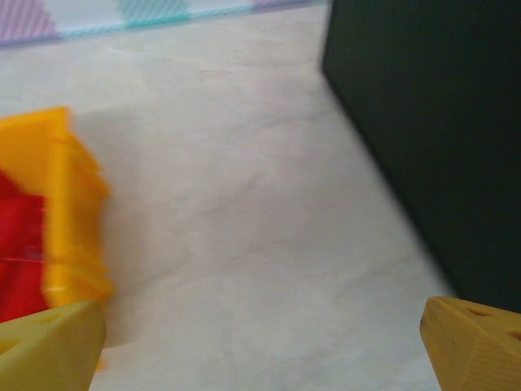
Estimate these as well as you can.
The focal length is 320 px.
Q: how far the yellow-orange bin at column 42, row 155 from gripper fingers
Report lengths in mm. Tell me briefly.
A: The fingertips are 255 mm from the yellow-orange bin at column 42, row 155.
